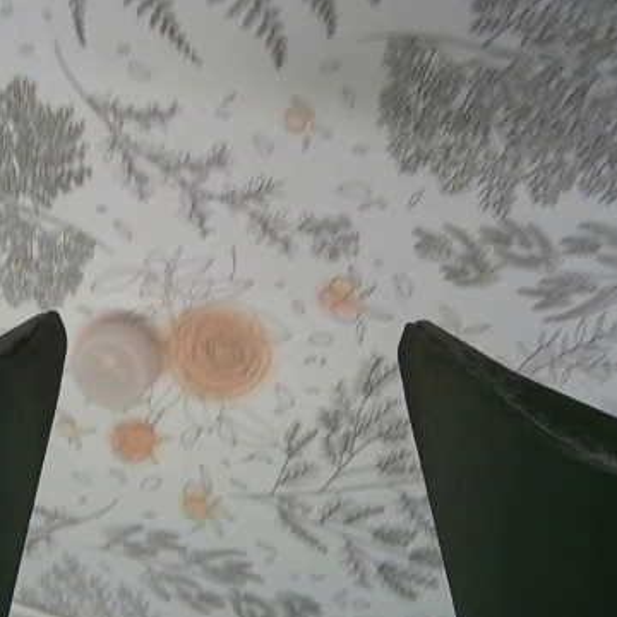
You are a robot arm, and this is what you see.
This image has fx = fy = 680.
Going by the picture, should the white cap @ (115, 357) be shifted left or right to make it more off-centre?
left
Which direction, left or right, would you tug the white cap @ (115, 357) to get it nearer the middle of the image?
right
